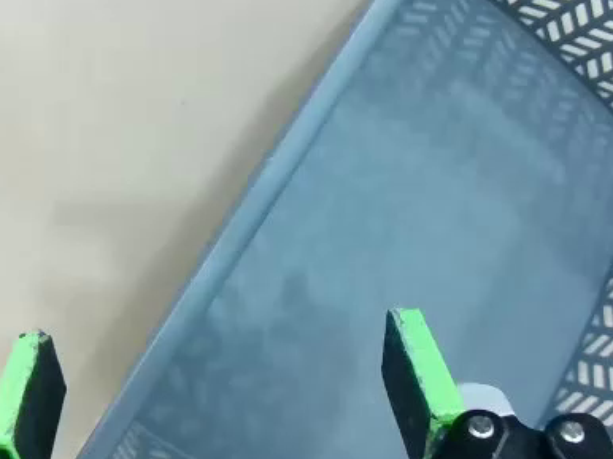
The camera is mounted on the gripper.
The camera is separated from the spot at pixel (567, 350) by 299 millimetres.
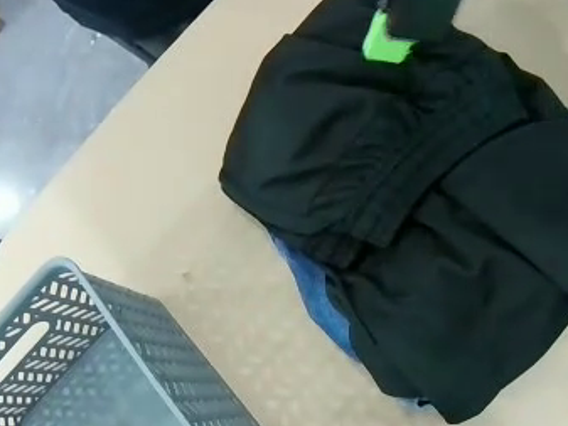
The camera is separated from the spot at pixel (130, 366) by 507 millimetres.
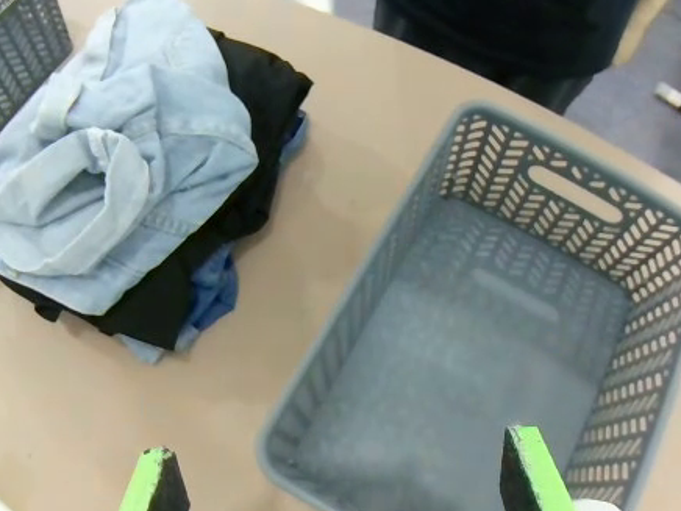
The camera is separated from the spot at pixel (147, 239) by 376 millimetres.
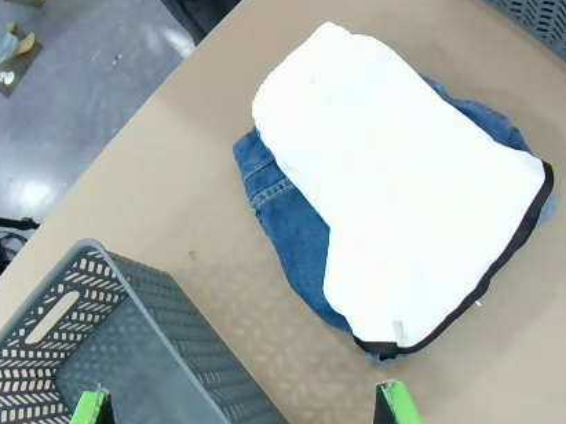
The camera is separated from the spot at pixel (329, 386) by 445 millimetres.
